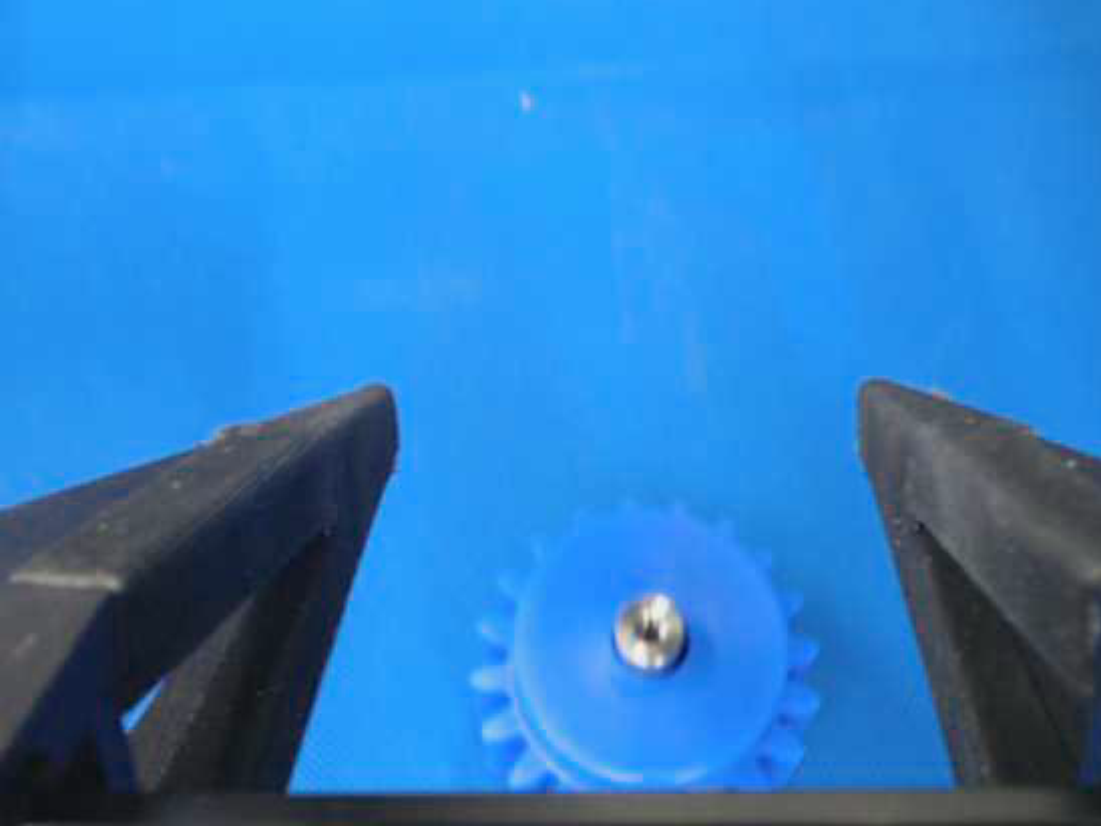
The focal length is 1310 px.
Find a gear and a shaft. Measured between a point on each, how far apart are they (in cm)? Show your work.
Gear: at (601, 704), depth ≈ 22.0 cm
Shaft: at (647, 630), depth ≈ 22.4 cm
Difference across the image ≈ 1.4 cm
Depth difference = 22.4 - 22.0 = 0.4 cm
Distance = √(difference across the image² + depth difference²) = √(1.4² + 0.4²) = 1.5 cm
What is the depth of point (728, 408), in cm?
29.3
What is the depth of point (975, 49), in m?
0.35
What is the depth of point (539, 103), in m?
0.33
